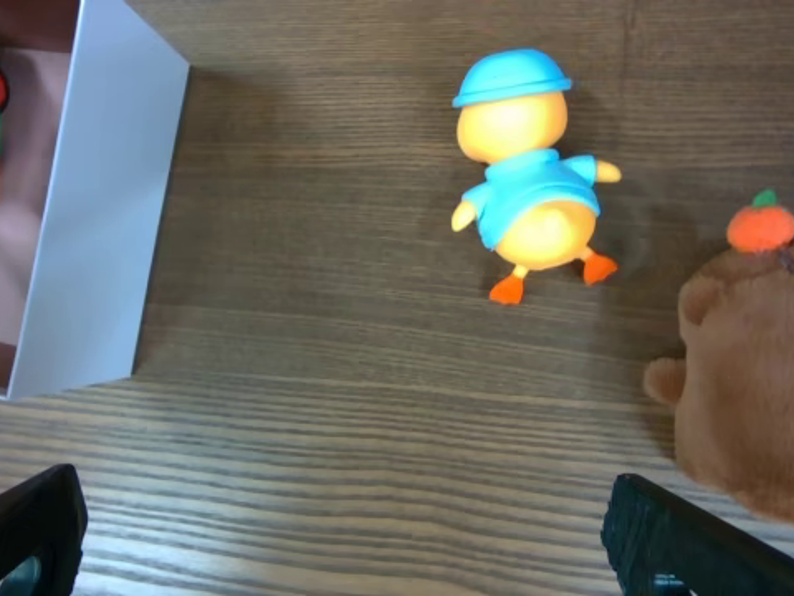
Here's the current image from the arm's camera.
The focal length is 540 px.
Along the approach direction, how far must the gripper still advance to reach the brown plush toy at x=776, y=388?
9.3 cm
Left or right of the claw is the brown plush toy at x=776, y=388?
right
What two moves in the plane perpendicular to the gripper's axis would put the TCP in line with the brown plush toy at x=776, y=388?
right 15.5 cm; down 4.1 cm
